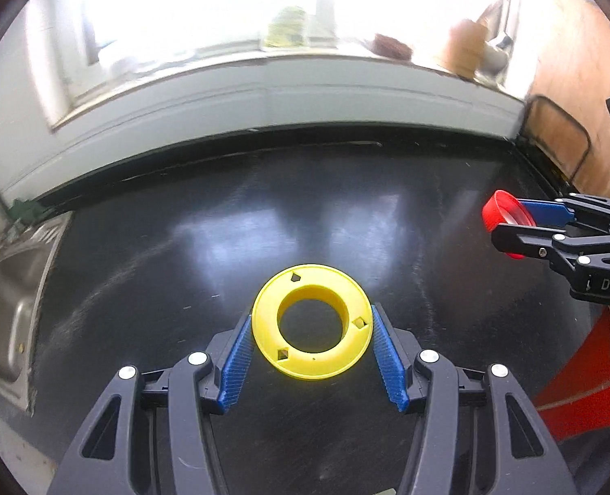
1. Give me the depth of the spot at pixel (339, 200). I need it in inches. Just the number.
13.6
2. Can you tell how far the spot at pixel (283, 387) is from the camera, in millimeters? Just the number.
201
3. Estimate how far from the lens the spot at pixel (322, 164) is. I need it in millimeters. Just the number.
399
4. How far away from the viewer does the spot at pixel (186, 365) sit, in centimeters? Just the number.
6.8
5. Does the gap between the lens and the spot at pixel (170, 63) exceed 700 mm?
No.
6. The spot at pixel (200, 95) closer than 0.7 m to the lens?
Yes.
